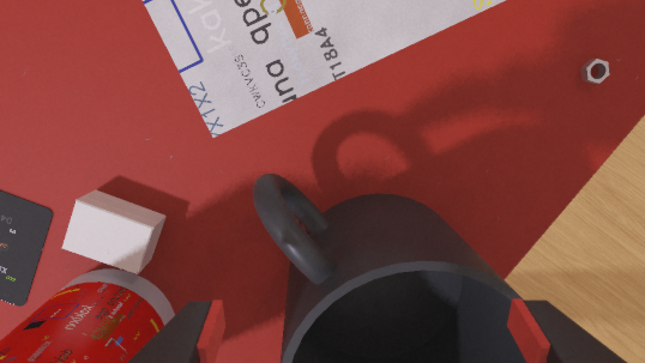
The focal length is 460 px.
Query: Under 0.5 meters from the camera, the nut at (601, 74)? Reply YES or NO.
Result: YES
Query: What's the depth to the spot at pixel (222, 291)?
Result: Somewhere near 0.228 meters.
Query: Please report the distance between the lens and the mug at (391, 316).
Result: Depth: 0.230 meters.
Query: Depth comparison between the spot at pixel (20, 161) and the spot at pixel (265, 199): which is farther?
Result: The spot at pixel (20, 161) is more distant.
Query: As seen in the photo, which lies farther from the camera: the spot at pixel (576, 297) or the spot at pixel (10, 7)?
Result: Probably the spot at pixel (576, 297).
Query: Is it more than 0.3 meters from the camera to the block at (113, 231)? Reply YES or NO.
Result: NO
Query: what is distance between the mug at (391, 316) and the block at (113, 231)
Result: Approximately 0.137 meters.
